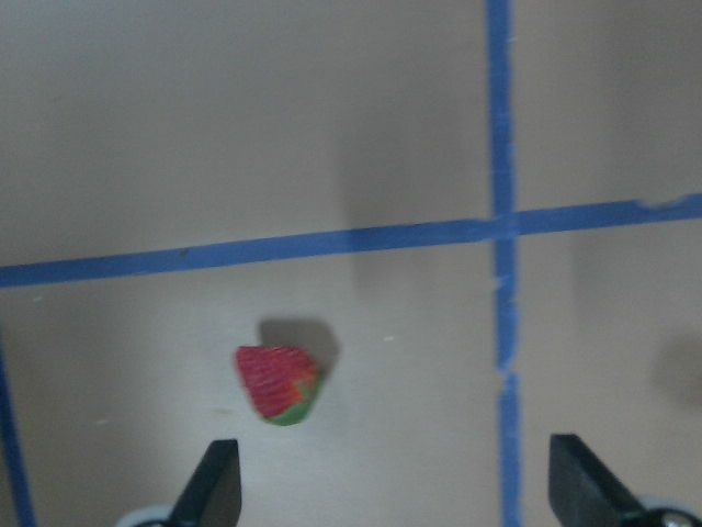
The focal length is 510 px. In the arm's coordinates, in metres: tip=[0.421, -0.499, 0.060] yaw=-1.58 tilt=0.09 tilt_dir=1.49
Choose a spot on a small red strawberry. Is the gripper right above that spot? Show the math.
Small red strawberry: pixel (279, 376)
Spot straight below the gripper: (395, 382)
Offset right in the image ≈ -0.047 m
Offset up in the image ≈ 0.008 m
Image right, in the arm's axes = (cos(yaw), sin(yaw)) = (cos(-1.58), sin(-1.58)) = (-0.009, -1.000)
Image up, in the arm's axes = (-sin(yaw), cos(yaw)) = (1.000, -0.009)
Move = offset right · image right + offset up · image up = -0.047 · (-0.009, -1.000) + 0.008 · (1.000, -0.009) = (0.008, 0.047) m
Target = tip + move = (0.421, -0.499) + (0.008, 0.047) = (0.429, -0.452) m
Distance to move = √(0.008² + 0.047²) = 0.048 m
Lined up (within 0.02 m)? 0.048 ≥ 0.02, so no
